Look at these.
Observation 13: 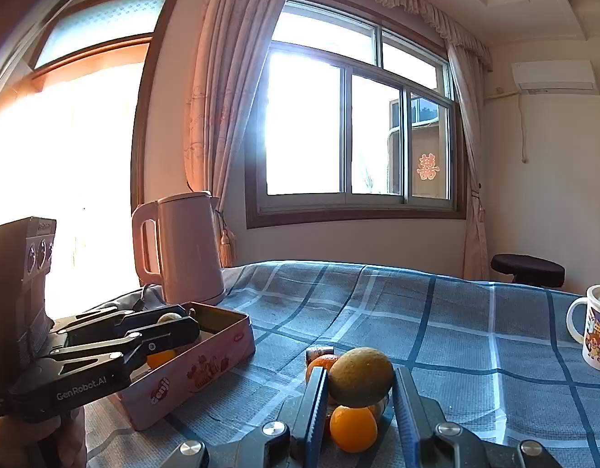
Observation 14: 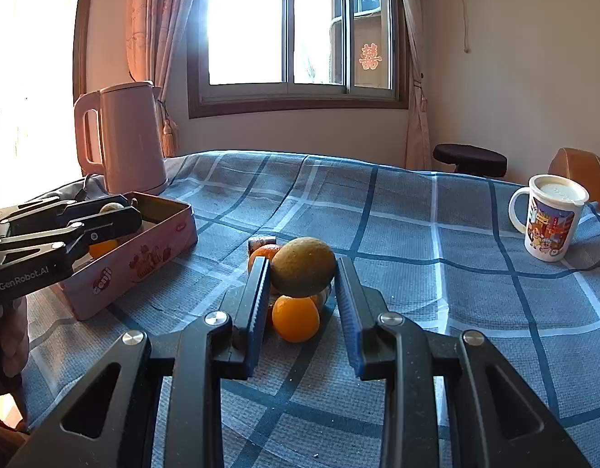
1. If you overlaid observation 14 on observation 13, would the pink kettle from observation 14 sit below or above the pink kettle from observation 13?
above
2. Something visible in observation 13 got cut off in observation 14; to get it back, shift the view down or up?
up
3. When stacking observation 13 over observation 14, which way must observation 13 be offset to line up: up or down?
up
